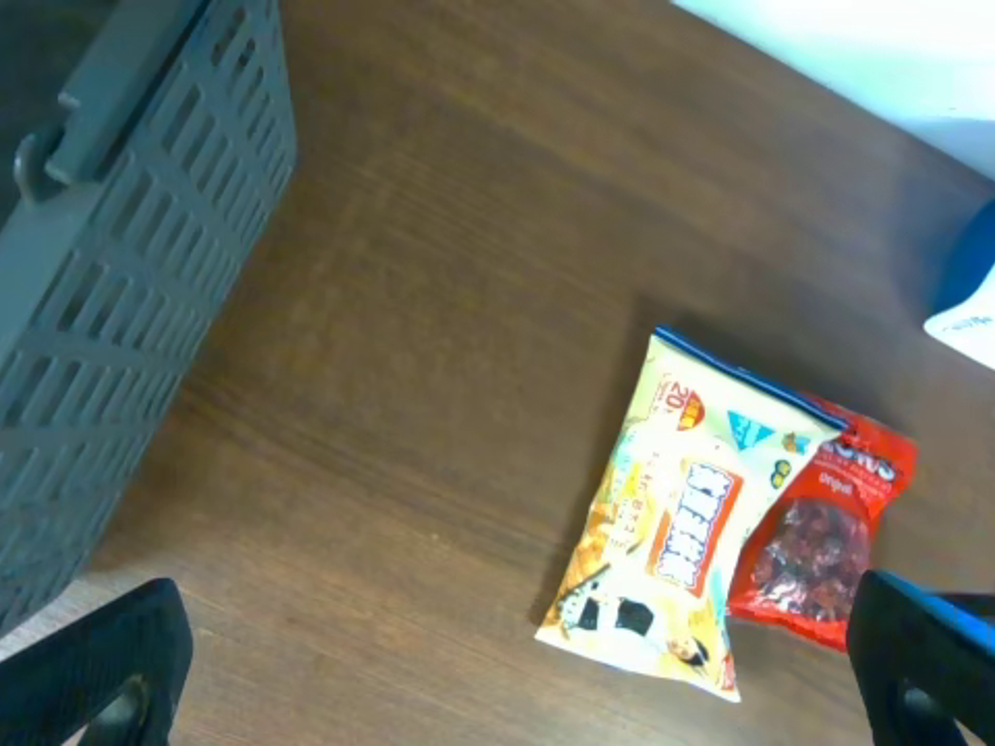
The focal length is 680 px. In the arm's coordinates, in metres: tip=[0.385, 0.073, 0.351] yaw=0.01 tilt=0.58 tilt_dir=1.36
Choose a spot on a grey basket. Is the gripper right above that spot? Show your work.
Grey basket: pixel (67, 311)
Spot straight below the gripper: (447, 483)
Offset right in the picture ≈ -0.140 m
Offset up in the picture ≈ 0.070 m
Picture right, in the arm's axes = (cos(yaw), sin(yaw)) = (cos(0.01), sin(0.01)) = (1.000, 0.010)
Picture up, in the arm's axes = (-sin(yaw), cos(yaw)) = (-0.010, 1.000)
Move = offset right × picture right + offset up × picture up = -0.140 × (1.000, 0.010) + 0.070 × (-0.010, 1.000) = (-0.141, 0.069) m
New position = tip + move = (0.385, 0.073) + (-0.141, 0.069) = (0.244, 0.142) m
Length of the move = √((-0.141)² + 0.069²) = 0.157 m
Lined up (within 0.02 m)? 0.157 ≥ 0.02, so no
